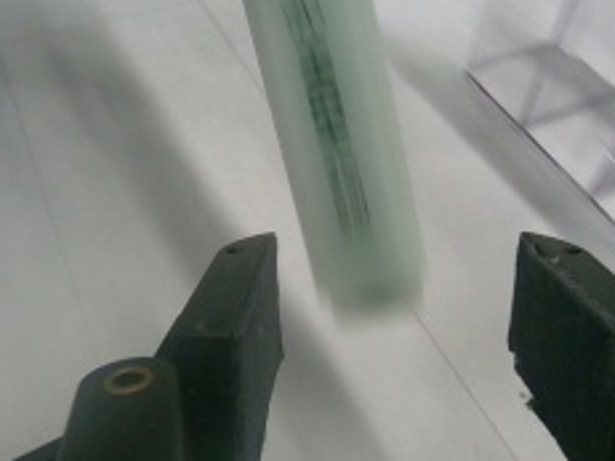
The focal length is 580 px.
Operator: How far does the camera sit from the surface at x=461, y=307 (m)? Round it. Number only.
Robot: 0.18
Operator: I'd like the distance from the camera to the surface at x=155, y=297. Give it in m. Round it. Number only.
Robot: 0.19
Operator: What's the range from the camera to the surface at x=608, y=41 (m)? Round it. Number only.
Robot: 0.19
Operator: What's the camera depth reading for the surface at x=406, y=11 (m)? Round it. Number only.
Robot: 0.28
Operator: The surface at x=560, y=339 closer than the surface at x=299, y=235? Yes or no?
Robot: yes
